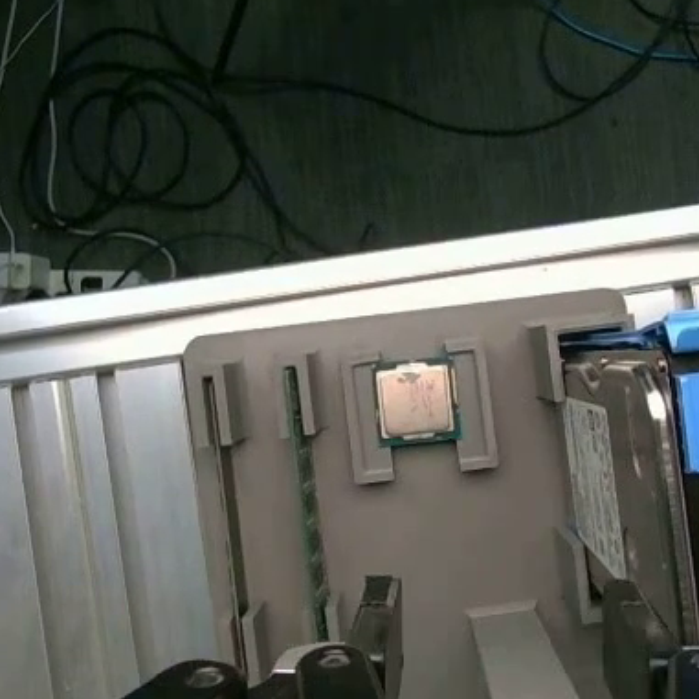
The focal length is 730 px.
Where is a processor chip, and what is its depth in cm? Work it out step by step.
Pixel: (417, 389)
Opposite edges: (412, 362), (419, 441)
Span in pixels = sqrt((419 - 412)**2 + (441 - 362)**2) = 79 px
Real span ~ 3.5 cm
Distance = focal length * real span / span in pixels = 730 * 3.5 / 79 = 32.3 cm
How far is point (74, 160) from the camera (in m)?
1.165
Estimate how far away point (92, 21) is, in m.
1.172
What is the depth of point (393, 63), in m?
1.180
